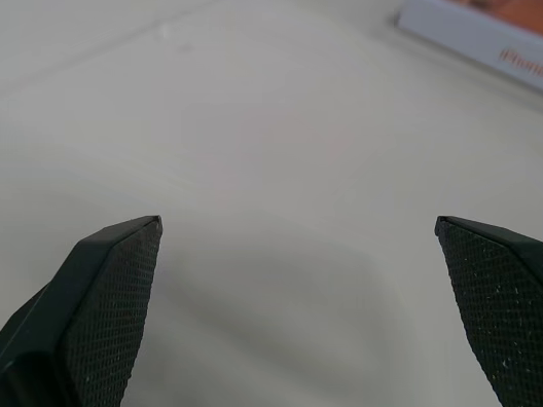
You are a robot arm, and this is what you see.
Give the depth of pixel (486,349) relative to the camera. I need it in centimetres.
8.1 centimetres
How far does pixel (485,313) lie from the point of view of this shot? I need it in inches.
3.2 inches
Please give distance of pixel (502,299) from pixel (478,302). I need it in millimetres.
9 millimetres
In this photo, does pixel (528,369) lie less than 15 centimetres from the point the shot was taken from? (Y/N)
Y
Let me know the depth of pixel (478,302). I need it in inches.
3.3 inches
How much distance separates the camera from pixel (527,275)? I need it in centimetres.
7.0 centimetres
